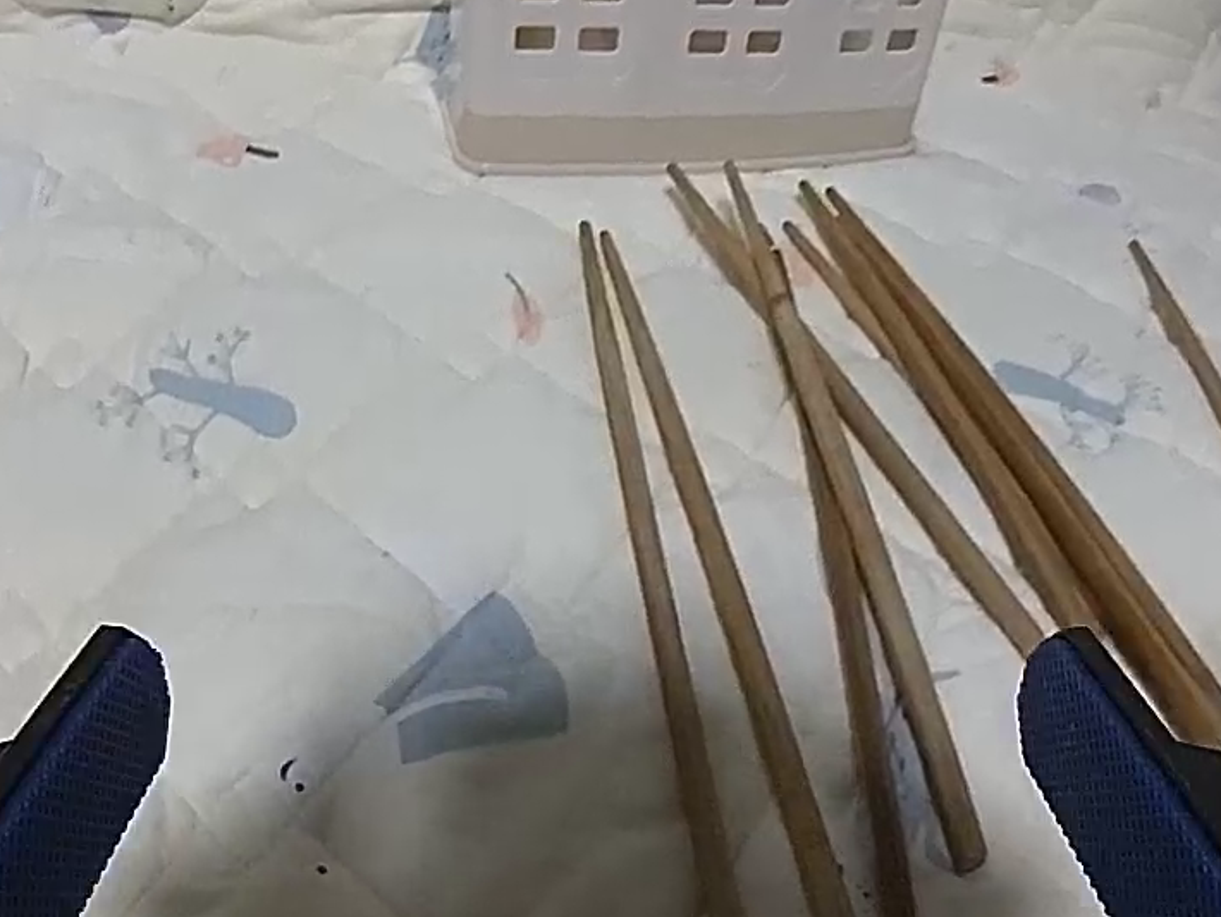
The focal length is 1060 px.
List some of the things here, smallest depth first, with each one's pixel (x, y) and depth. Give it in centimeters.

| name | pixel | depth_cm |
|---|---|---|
| wooden chopstick | [948, 785] | 20.6 |
| wooden chopstick | [986, 584] | 24.8 |
| wooden chopstick | [1036, 551] | 25.6 |

